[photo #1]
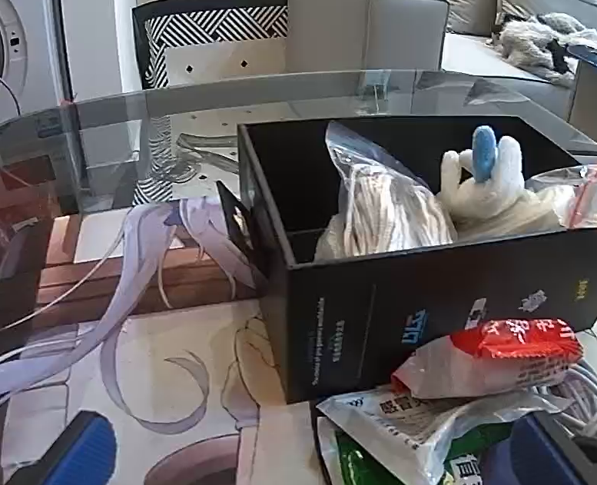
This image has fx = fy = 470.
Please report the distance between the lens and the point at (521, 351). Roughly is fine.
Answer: 14cm
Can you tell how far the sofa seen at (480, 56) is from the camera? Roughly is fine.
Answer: 111cm
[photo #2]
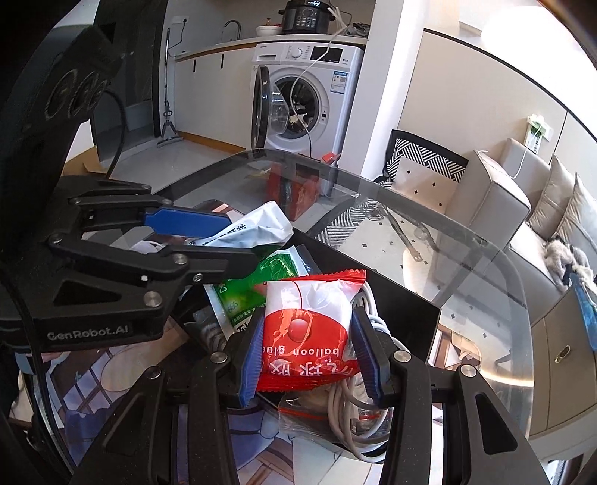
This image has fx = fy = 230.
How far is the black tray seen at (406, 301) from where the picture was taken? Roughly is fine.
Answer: 16cm
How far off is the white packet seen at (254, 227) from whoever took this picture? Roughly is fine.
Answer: 15cm
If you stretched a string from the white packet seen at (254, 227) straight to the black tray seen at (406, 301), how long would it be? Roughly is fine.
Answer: 12cm
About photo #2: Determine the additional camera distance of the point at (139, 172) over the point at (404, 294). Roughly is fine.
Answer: 110cm
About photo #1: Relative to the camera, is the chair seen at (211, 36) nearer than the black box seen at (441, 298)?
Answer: no
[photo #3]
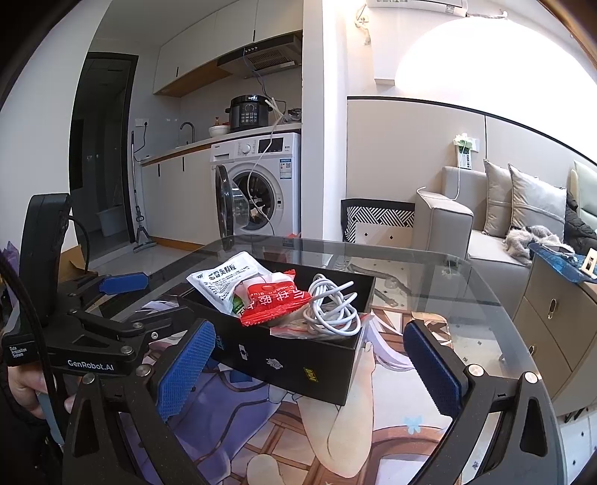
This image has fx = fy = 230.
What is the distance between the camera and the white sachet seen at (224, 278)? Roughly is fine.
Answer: 24cm
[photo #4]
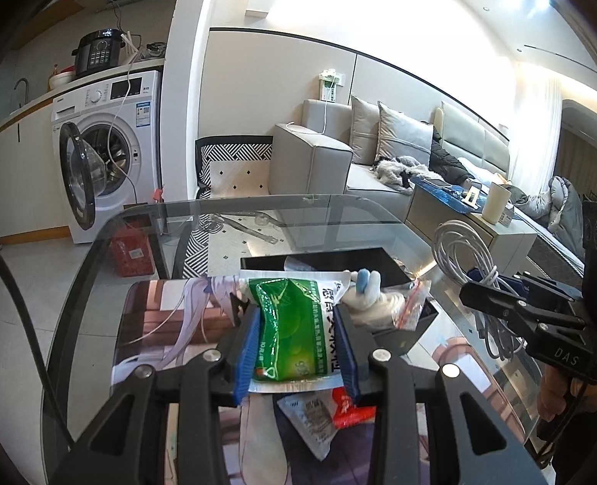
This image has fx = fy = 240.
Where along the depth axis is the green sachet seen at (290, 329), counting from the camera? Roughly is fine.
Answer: 11cm
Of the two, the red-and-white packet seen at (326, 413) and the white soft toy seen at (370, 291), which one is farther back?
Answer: the white soft toy
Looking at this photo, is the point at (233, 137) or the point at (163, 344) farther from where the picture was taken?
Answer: the point at (233, 137)
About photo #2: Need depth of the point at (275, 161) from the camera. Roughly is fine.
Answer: 48cm
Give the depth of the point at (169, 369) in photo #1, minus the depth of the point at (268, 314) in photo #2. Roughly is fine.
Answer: 9cm
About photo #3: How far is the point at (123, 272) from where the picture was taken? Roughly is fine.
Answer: 139cm
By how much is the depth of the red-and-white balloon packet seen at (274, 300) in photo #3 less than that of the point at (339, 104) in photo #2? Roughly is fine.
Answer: 69cm
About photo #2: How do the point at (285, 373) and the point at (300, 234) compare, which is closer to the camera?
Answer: the point at (285, 373)
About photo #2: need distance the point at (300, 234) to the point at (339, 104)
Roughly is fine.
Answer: 97cm
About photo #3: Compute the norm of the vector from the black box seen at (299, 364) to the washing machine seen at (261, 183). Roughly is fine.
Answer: 121cm
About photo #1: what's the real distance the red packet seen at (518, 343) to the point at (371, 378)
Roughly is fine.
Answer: 7cm
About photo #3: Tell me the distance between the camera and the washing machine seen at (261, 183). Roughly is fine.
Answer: 123cm
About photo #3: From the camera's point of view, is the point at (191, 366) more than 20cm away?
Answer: no
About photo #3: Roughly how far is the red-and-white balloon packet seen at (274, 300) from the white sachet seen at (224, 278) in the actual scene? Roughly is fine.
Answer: 10cm
